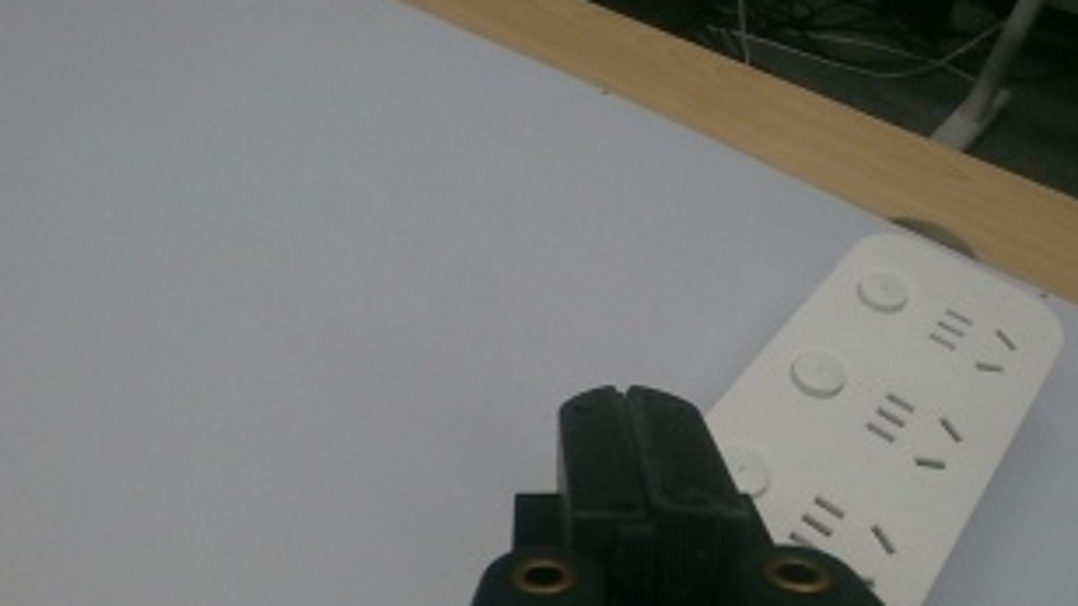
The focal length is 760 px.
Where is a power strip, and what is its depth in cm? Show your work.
Pixel: (866, 418)
Opposite edges: (768, 349), (992, 472)
Apparent size = √((992 - 768)² + (472 - 349)²) = 256 px
True size ≈ 6.5 cm
Depth = focal length × true size / apparent size = 760 × 6.5 / 256 = 19.3 cm
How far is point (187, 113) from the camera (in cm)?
33.5
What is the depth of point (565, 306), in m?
0.269
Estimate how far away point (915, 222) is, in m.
0.323
